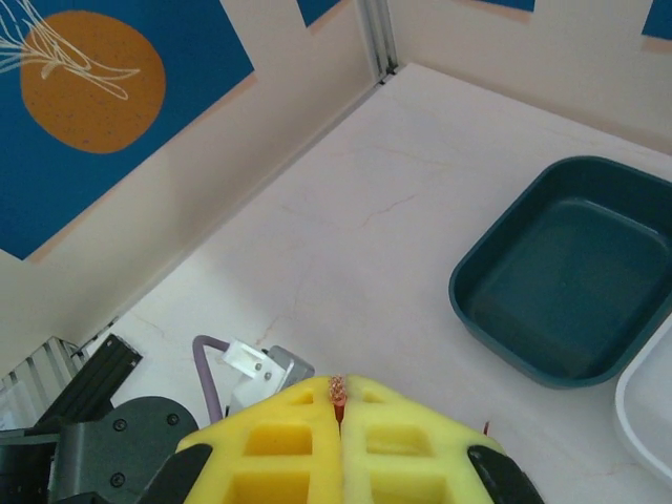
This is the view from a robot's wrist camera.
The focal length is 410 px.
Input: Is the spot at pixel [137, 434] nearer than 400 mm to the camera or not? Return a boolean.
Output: True
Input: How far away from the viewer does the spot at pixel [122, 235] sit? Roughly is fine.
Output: That's 604 mm.
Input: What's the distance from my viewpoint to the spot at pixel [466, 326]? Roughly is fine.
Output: It's 395 mm away.
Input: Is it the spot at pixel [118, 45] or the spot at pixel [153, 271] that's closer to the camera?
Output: Closer: the spot at pixel [118, 45]
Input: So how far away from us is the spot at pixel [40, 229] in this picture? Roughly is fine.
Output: Roughly 522 mm from the viewpoint.
